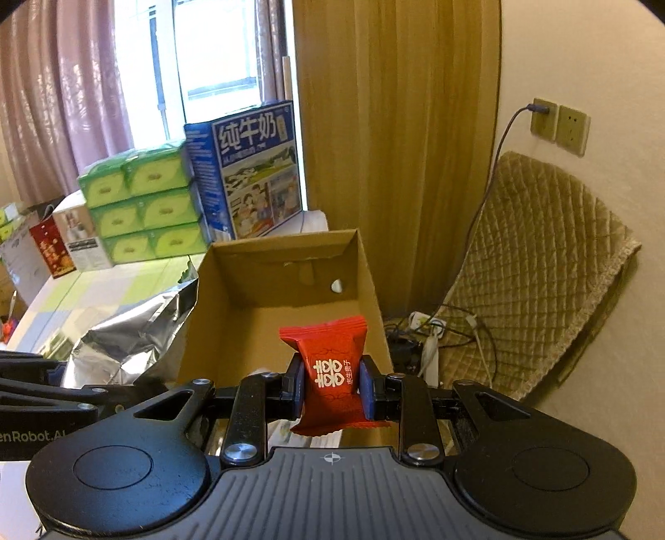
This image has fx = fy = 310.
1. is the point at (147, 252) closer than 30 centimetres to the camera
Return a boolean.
False
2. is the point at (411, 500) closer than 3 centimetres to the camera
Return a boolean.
False
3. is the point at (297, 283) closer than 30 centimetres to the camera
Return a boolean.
False
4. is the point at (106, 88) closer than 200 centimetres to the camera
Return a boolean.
True
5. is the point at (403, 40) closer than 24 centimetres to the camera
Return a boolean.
False
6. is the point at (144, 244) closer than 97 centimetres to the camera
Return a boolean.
True
